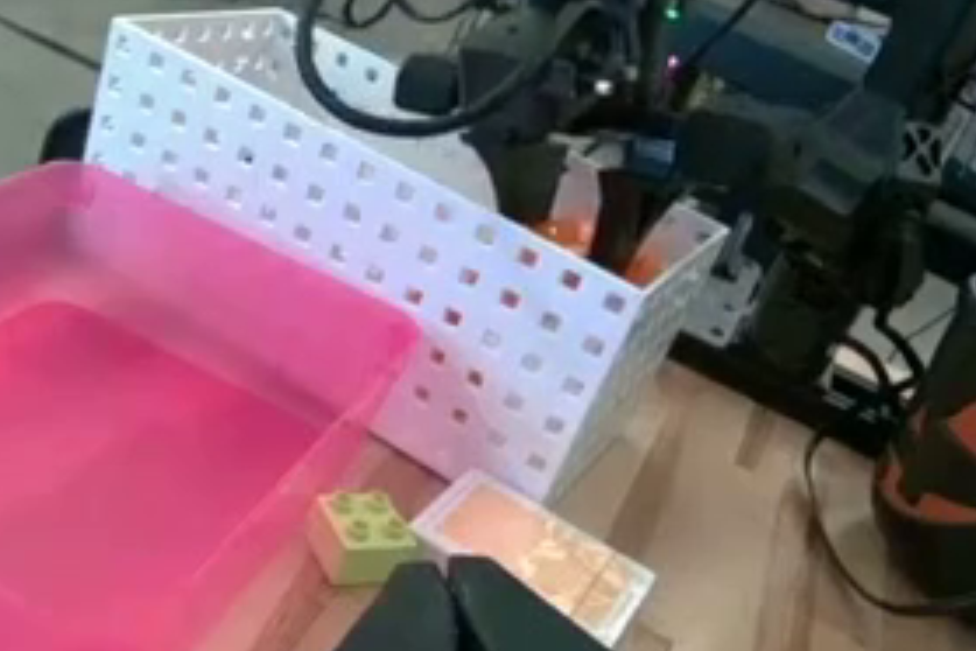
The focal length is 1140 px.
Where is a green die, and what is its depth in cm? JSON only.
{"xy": [358, 533], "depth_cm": 43.1}
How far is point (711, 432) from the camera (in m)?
0.642
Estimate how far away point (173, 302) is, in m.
0.531
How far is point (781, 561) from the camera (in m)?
0.547
